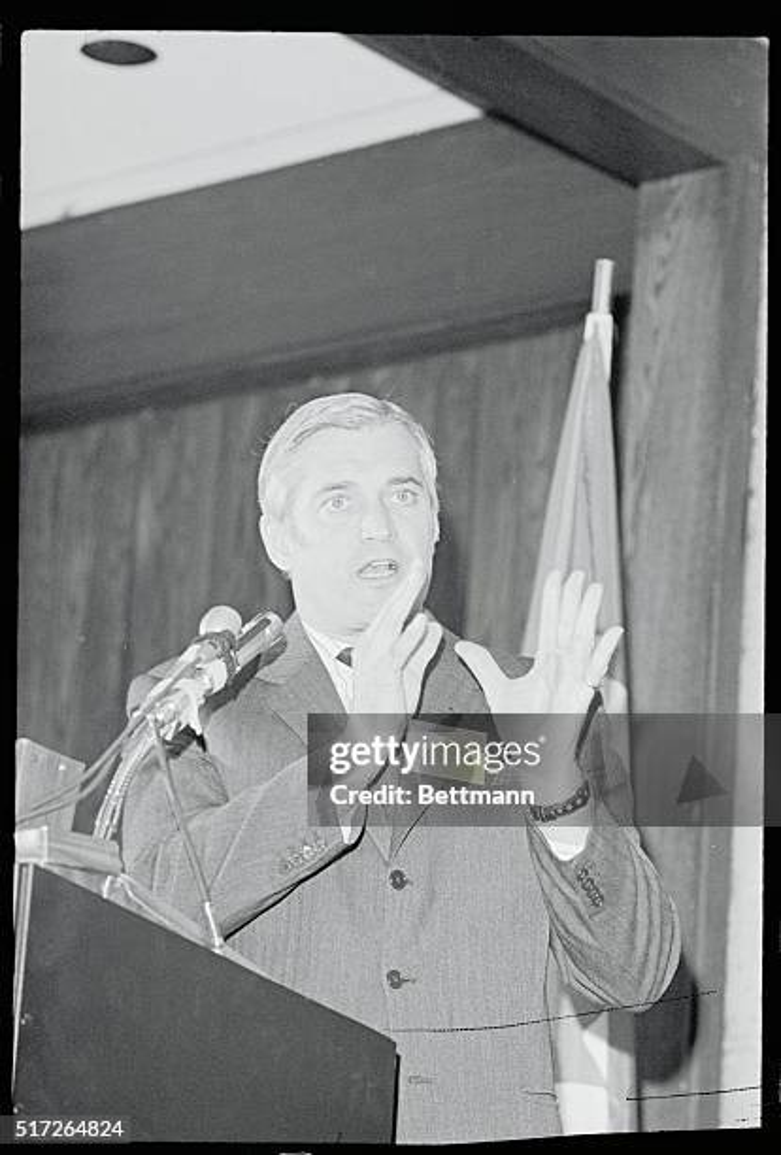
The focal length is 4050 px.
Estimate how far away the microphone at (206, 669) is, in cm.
647.7
